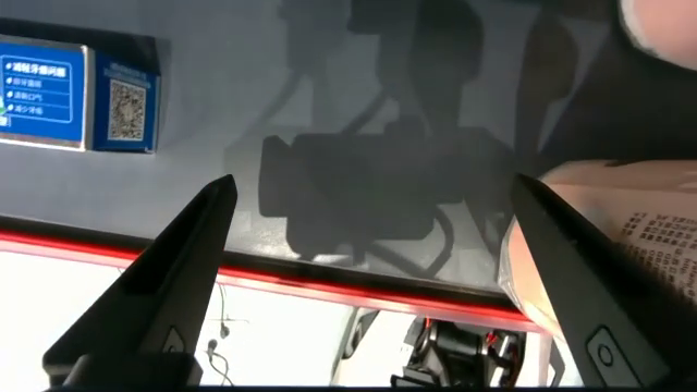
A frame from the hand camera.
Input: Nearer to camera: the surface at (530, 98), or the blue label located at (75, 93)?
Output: the blue label located at (75, 93)
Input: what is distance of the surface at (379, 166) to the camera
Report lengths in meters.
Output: about 0.171m
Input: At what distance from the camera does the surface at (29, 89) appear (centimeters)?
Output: about 12.1cm
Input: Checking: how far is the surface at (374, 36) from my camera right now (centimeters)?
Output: about 16.4cm
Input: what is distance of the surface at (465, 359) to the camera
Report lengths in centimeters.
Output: about 87.3cm
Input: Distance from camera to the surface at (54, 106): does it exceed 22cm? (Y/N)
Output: N
